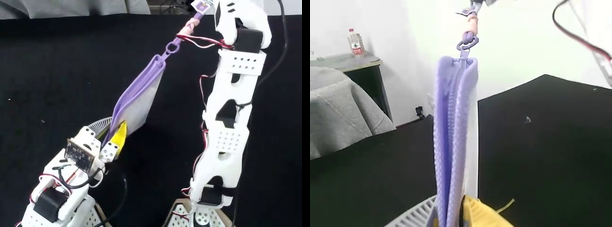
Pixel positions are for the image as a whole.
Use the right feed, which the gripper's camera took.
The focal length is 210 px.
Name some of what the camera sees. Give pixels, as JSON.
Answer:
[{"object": "pouch", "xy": [454, 142]}]

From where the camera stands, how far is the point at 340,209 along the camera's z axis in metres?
0.273
